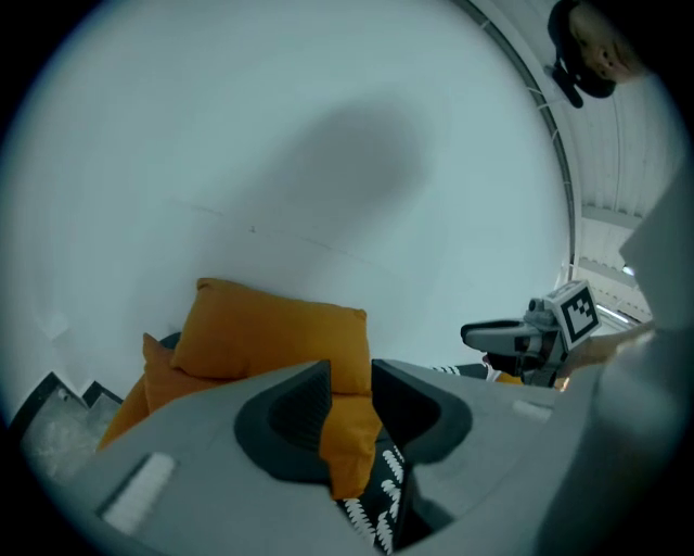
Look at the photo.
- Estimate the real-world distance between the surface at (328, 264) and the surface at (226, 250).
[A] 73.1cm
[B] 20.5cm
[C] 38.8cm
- [B]
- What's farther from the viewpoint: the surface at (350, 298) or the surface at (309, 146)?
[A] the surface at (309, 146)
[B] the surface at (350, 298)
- [B]
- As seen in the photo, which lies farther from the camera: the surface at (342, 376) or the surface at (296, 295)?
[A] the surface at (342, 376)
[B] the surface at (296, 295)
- [B]
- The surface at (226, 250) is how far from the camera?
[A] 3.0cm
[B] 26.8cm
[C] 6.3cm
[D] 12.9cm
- [B]
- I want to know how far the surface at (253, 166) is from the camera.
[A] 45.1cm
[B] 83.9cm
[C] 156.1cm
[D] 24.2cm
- [D]
